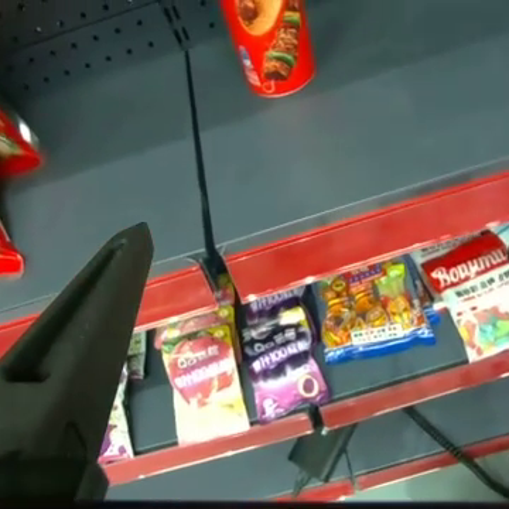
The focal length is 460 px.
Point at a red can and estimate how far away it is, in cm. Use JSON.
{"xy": [266, 21], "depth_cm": 35.8}
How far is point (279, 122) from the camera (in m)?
0.395
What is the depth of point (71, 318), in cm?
9.1
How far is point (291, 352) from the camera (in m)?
0.697
